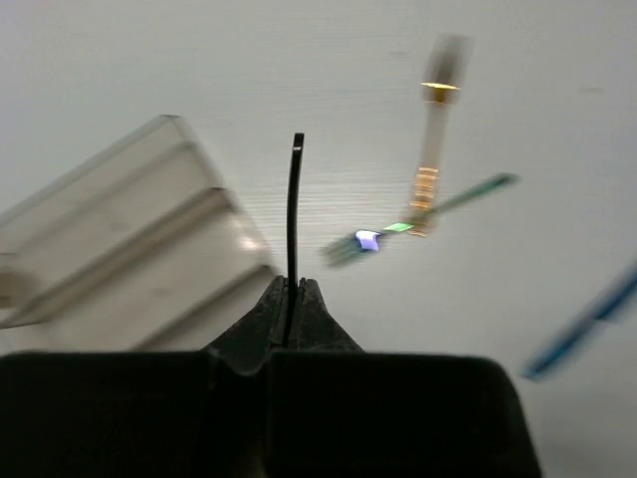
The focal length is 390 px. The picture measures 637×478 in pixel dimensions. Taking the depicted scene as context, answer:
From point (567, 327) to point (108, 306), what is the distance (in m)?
0.452

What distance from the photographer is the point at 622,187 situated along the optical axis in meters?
0.377

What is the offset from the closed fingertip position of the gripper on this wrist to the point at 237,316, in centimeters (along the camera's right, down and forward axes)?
(-6.8, 5.6, 23.7)

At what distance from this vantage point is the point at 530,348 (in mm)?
367

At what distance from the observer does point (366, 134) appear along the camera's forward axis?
0.399m

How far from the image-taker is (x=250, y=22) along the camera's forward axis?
0.419 metres

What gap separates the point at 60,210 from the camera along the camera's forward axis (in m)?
0.411

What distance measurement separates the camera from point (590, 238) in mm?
374

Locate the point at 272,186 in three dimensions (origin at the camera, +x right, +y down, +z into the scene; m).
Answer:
(-0.040, -0.057, 0.400)

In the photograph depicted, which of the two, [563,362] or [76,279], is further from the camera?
[76,279]

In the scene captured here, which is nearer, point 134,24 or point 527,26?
point 527,26

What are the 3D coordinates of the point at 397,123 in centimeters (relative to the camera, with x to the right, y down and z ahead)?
(8.8, -12.1, 39.8)

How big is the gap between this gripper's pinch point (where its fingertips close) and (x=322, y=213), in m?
0.249

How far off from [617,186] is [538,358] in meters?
0.184

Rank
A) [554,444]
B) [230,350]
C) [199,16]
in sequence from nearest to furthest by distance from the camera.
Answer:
[230,350] → [554,444] → [199,16]

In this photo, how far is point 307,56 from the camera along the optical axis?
41.1cm

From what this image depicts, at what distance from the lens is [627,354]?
361 millimetres

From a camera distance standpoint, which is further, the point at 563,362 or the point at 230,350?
the point at 563,362

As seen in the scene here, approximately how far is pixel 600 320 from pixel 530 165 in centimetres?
16.1

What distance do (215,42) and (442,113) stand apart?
0.253 m

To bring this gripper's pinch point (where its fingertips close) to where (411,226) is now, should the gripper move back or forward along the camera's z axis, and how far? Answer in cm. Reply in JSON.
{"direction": "forward", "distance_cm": 23.7}

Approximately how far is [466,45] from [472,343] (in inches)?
11.88

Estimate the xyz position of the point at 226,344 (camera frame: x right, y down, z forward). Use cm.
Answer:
(-1.8, 2.2, 8.4)

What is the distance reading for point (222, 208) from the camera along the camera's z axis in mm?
400

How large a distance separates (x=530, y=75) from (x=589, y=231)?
16.7cm

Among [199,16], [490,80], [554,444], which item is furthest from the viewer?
[199,16]

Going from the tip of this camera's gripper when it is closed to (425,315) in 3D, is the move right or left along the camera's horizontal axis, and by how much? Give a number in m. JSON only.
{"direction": "right", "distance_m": 0.116}
